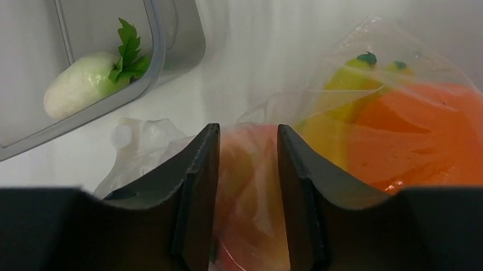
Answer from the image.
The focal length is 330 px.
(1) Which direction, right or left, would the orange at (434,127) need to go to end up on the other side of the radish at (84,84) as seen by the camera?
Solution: left
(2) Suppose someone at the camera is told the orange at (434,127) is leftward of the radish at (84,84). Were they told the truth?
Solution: no
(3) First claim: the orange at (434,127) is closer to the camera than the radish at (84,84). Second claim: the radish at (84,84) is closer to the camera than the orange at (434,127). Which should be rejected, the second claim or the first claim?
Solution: the second claim
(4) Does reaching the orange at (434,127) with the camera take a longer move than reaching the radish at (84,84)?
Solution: no
